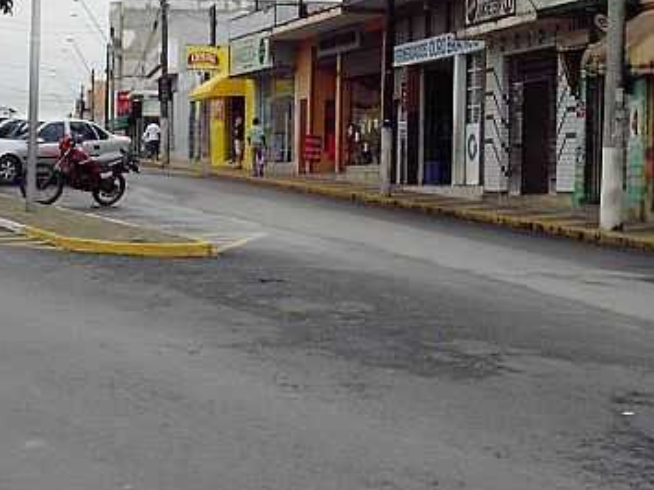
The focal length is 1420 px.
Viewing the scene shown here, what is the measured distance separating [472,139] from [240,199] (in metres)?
8.57

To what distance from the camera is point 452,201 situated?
111 ft

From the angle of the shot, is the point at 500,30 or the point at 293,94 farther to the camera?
the point at 293,94

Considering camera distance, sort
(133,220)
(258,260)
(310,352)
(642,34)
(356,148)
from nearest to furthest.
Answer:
(310,352) → (258,260) → (133,220) → (642,34) → (356,148)

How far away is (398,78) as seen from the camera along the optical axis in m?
43.0

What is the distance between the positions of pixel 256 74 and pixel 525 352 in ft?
155

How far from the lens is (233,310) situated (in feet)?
40.8

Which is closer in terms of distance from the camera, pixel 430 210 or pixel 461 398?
pixel 461 398

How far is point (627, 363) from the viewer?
10.3m

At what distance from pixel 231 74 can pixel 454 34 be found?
950 inches

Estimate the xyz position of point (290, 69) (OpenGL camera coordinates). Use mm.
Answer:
(-1402, 6739, -53988)

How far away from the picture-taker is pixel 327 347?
1053cm

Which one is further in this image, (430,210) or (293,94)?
(293,94)

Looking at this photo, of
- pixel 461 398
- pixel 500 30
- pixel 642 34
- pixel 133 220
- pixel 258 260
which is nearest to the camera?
pixel 461 398

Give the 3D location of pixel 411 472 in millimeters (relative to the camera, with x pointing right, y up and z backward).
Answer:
(396, -1073, -6858)

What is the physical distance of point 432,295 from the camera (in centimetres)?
1388

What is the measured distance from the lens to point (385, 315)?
40.4ft

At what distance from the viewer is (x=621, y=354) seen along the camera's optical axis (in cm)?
1072

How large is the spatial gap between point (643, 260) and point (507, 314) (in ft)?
27.1

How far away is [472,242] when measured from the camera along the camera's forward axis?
21726 mm

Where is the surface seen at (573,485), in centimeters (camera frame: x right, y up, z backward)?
(113, -110, -674)

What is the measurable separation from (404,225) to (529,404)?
16563 millimetres

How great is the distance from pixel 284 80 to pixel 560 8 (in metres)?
25.9
